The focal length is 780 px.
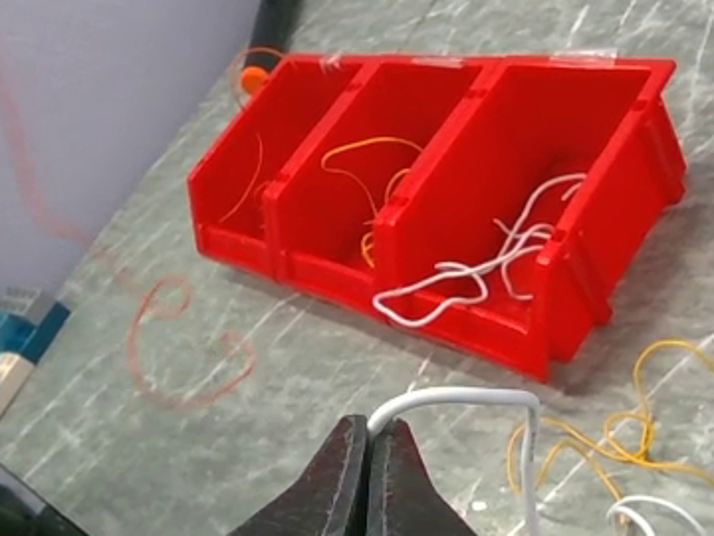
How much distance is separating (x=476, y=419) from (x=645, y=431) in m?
0.099

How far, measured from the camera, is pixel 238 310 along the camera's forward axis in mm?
635

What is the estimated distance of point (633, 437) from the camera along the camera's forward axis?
1.244ft

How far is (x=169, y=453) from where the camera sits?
57.4 cm

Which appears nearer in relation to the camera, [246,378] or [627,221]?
[627,221]

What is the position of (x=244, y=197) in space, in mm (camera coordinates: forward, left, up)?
(664, 93, 57)

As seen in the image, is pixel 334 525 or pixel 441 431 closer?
pixel 334 525

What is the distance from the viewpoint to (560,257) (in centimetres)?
38.2

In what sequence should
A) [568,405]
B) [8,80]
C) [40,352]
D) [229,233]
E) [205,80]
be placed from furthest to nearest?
1. [205,80]
2. [8,80]
3. [40,352]
4. [229,233]
5. [568,405]

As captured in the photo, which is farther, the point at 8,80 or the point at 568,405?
the point at 8,80

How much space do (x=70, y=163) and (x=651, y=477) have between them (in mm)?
712

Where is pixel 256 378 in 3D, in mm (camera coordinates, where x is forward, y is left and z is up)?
(571, 73, -81)

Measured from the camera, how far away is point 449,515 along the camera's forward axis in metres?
0.093

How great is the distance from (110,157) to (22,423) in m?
0.323

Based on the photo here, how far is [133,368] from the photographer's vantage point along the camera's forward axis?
67.0 centimetres

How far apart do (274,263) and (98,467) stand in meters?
0.219

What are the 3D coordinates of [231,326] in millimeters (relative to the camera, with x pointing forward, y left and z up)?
(628, 100, -48)

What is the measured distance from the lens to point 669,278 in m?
0.427

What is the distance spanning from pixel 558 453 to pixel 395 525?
33.1 centimetres

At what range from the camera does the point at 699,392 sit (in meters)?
0.375

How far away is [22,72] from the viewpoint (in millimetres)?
832

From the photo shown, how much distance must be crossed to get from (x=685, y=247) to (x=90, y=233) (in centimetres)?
66.5

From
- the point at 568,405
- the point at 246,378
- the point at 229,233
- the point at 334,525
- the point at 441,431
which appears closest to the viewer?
the point at 334,525
